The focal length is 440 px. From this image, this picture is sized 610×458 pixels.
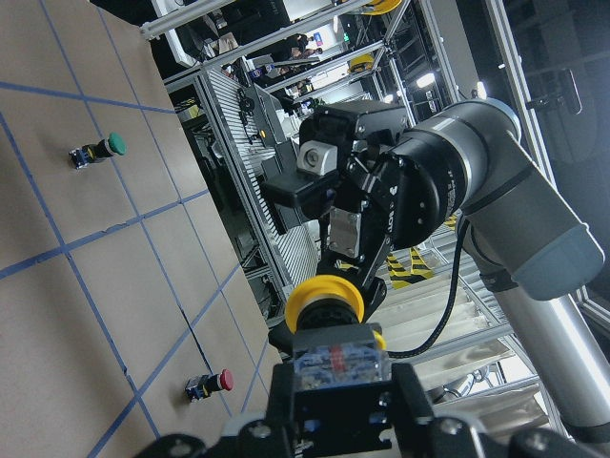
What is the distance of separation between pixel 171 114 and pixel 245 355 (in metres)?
0.696

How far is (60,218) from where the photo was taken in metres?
0.636

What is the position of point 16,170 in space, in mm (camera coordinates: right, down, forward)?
(-386, -80, 584)

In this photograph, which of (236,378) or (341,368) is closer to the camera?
(341,368)

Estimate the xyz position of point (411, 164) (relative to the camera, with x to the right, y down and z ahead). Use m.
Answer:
(0.066, -0.042, 0.280)

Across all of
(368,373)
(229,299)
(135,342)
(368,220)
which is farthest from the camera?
(229,299)

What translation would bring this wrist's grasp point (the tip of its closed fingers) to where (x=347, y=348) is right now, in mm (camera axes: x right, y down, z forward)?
(2, -14, 2)

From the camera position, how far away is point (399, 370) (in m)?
0.145

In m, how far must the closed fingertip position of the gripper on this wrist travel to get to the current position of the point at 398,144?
0.180

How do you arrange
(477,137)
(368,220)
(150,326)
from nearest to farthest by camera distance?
(368,220) → (477,137) → (150,326)

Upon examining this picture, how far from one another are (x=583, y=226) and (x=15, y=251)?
0.609m

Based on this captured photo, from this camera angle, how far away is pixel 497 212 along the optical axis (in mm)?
385

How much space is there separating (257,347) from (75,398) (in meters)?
0.726

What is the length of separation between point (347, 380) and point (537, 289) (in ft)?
1.042

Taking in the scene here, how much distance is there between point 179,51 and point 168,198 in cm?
104.1

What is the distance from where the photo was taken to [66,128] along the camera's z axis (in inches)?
28.72

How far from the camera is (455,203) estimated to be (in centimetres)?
30.9

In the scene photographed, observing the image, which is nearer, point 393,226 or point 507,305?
point 393,226

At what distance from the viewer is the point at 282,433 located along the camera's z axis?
0.108m

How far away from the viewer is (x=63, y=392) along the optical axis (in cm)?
52.8

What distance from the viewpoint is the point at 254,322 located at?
1307 millimetres

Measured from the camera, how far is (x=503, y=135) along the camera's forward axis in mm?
383

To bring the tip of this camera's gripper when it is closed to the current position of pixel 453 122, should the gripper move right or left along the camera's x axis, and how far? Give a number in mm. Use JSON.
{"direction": "right", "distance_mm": 102}

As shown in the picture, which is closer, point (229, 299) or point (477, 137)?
point (477, 137)

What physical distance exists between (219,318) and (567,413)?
75.6 centimetres

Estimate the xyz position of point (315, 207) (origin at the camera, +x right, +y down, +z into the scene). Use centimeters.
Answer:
(0.5, -1.3, 24.5)

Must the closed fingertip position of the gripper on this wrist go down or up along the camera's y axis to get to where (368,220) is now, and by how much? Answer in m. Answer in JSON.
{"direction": "up", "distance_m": 0.063}
